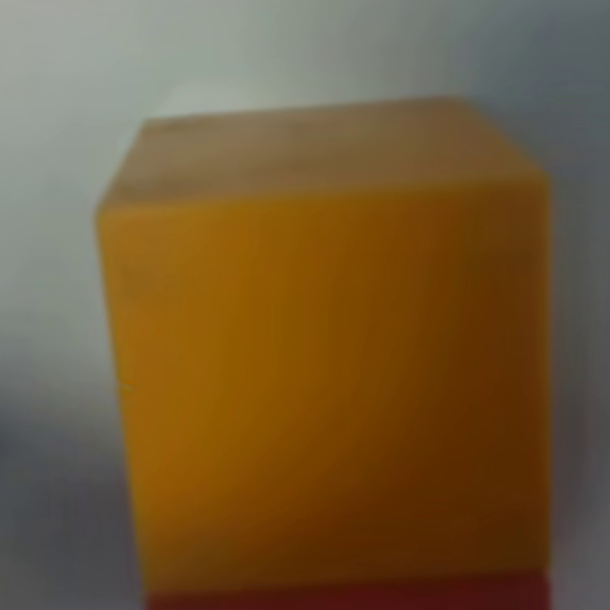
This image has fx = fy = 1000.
- Which side edge of the image is the orange block at pixel (x=327, y=273) not nearer to than the red block at pixel (x=479, y=609), right or left?
- right
- In a top-bottom mirrored copy of this photo, which side shows the red block at pixel (x=479, y=609), right or left?
- right
- In a NumPy image array indexed as img[row, col] with row 0 at the top, is the row index of the red block at pixel (x=479, y=609) larger than that of the orange block at pixel (x=327, y=273)?
- yes
